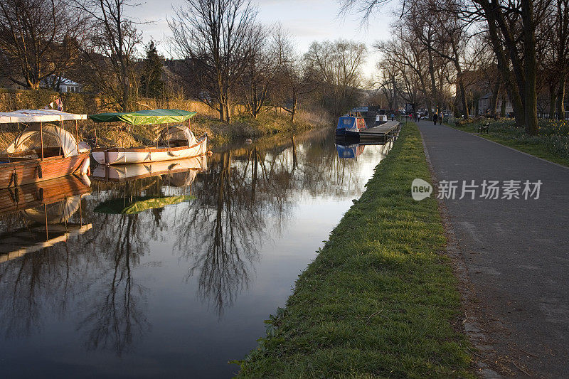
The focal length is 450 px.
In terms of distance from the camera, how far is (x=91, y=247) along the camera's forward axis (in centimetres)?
951

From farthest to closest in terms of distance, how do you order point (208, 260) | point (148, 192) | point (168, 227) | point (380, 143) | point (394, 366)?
point (380, 143)
point (148, 192)
point (168, 227)
point (208, 260)
point (394, 366)

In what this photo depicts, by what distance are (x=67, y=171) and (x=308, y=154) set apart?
1491cm

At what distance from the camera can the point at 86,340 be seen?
5.73m

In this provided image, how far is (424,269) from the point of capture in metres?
6.21

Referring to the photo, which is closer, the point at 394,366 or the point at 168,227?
the point at 394,366

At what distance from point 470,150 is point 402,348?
1944 centimetres

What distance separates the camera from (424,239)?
25.0 feet

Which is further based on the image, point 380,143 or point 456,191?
point 380,143

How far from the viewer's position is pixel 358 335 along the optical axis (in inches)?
179

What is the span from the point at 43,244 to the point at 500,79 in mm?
37880

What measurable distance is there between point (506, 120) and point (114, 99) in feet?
99.9

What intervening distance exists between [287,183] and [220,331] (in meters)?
12.1

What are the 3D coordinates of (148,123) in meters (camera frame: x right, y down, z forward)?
(-6.77, -3.29, 22.47)

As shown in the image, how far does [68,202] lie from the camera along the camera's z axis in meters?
13.8

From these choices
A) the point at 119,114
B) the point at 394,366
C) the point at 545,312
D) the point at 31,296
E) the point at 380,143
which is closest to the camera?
the point at 394,366

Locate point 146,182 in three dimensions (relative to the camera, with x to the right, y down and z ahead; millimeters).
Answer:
(-5368, -277, 17641)

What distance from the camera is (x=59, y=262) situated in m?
8.48

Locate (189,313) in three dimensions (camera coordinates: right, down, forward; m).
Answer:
(-1.35, 1.77, 6.44)

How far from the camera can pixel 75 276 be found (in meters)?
7.85

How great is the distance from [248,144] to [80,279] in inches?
1120

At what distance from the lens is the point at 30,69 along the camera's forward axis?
102ft

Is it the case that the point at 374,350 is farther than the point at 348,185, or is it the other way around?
the point at 348,185
